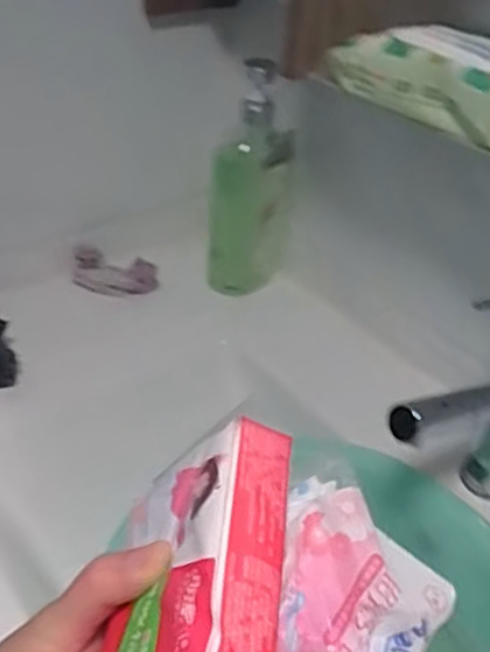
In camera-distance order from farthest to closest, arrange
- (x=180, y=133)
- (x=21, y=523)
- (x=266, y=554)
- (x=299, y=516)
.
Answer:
(x=180, y=133) → (x=21, y=523) → (x=299, y=516) → (x=266, y=554)

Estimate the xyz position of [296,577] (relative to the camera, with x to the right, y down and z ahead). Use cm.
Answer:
(1.8, 8.8, 26.8)

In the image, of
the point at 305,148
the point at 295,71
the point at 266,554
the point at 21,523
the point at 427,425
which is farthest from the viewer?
the point at 305,148

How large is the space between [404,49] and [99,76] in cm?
41.3

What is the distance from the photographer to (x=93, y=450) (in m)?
0.744

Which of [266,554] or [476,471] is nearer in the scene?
[266,554]

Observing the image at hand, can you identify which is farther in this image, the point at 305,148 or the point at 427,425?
the point at 305,148

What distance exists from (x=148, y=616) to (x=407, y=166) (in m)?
0.591

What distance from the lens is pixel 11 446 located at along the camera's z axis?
2.350ft

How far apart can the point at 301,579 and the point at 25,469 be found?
0.512 metres

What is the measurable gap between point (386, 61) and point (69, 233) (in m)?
0.477

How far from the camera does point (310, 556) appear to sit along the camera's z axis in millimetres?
276

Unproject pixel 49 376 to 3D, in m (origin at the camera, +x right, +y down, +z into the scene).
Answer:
(-0.229, 0.058, 0.880)

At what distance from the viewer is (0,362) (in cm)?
73.4

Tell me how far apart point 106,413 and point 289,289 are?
0.270 metres

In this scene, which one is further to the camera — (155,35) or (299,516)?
(155,35)

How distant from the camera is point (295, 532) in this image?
0.278 m

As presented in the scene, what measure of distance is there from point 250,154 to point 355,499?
604 millimetres

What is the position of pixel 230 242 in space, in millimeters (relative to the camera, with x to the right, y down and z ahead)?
(-18, -103, 899)

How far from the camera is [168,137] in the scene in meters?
0.907

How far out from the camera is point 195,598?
0.239 m

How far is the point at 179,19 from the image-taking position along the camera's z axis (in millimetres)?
830

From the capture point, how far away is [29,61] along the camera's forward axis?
772 millimetres
